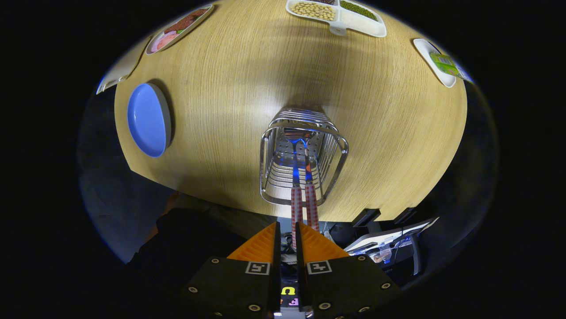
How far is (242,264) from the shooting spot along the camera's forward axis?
0.063m

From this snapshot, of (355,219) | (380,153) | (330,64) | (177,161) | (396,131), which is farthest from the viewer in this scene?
(355,219)

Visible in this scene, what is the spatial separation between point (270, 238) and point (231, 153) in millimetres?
194

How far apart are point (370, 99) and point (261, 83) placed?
0.511 ft

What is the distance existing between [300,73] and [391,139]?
0.182 metres

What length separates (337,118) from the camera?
0.617 feet

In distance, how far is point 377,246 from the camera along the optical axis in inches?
17.31

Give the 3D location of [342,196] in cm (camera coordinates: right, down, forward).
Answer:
(11.8, 7.4, 28.3)

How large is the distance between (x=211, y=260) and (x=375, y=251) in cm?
70.5

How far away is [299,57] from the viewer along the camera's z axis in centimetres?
13.9

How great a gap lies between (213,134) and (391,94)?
0.998 feet

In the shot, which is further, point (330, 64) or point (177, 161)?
point (177, 161)

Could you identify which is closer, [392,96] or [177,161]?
[392,96]

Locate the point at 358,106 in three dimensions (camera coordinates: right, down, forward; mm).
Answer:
(102, -95, 170)

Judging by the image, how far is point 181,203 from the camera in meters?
0.336

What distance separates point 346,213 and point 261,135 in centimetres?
28.7

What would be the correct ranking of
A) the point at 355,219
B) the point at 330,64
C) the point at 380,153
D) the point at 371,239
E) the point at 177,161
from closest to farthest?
the point at 330,64
the point at 380,153
the point at 177,161
the point at 355,219
the point at 371,239

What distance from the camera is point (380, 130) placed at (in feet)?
0.609

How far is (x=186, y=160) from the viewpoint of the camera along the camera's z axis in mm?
280

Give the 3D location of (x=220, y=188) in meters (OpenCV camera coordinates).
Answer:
(-0.159, 0.063, 0.320)

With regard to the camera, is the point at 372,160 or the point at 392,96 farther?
the point at 372,160

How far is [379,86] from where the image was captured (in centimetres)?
14.3

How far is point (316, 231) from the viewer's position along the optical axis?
0.377 feet
